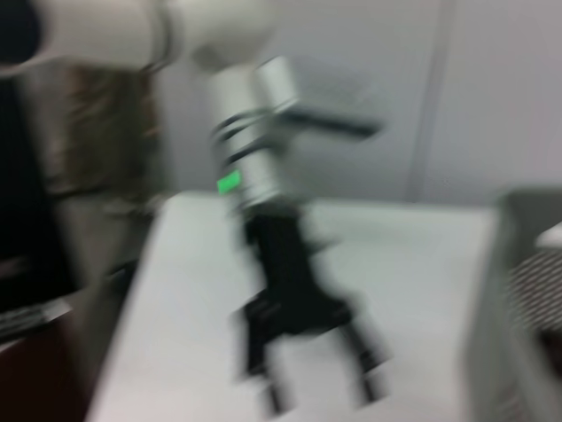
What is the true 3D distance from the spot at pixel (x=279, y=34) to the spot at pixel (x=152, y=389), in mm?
Going straight from the spot at pixel (x=279, y=34) to the spot at pixel (x=152, y=389) covers 481 millimeters.
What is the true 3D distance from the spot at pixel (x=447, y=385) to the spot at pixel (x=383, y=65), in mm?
Going straight from the spot at pixel (x=447, y=385) to the spot at pixel (x=383, y=65) covers 424 millimeters.
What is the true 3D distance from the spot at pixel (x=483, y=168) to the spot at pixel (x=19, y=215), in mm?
Going straight from the spot at pixel (x=483, y=168) to the spot at pixel (x=19, y=215) covers 616 millimeters.
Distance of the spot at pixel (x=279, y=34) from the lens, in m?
The distance between the lens and the spot at pixel (x=279, y=34) is 0.729 meters.
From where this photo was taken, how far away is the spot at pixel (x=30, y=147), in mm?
The z-distance from the camera to the spot at pixel (x=30, y=147) is 566 millimeters.
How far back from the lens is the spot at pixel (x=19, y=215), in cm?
In camera coordinates, the spot at pixel (x=19, y=215) has a depth of 60.4 centimeters.
